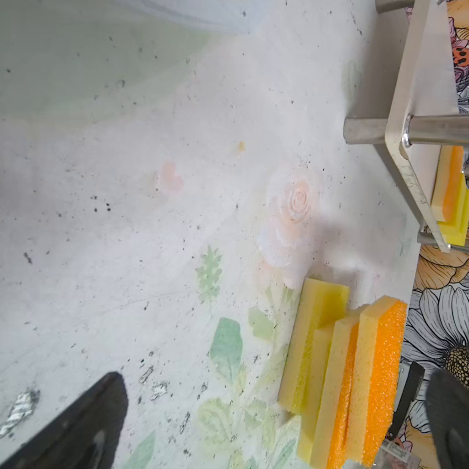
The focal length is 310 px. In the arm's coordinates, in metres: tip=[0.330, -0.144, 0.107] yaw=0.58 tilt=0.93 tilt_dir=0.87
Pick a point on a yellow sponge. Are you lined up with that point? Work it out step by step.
Yellow sponge: at (324, 296)
Spot straight below the gripper: (122, 292)
Offset right in the picture ≈ 0.175 m
Offset up in the picture ≈ -0.068 m
Picture right, in the arm's axes = (cos(yaw), sin(yaw)) = (cos(0.58), sin(0.58)) = (0.836, 0.548)
Picture up, in the arm's axes = (-sin(yaw), cos(yaw)) = (-0.548, 0.836)
Move = offset right · picture right + offset up · picture up = 0.175 · (0.836, 0.548) + (-0.068) · (-0.548, 0.836) = (0.184, 0.039) m
Target = tip + move = (0.330, -0.144) + (0.184, 0.039) = (0.514, -0.105) m
Length of the move = √(0.184² + 0.039²) = 0.188 m
Lined up (within 0.02 m)? 0.188 ≥ 0.02, so no
